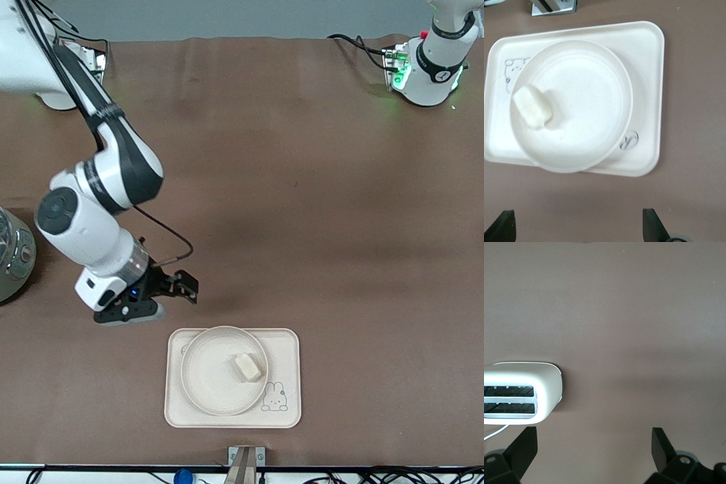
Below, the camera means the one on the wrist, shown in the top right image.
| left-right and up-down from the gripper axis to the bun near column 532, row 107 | 7.4 centimetres left / 8.1 centimetres up |
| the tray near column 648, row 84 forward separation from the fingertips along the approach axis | 14.9 centimetres |
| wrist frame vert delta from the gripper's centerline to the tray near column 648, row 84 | 11.4 centimetres up |
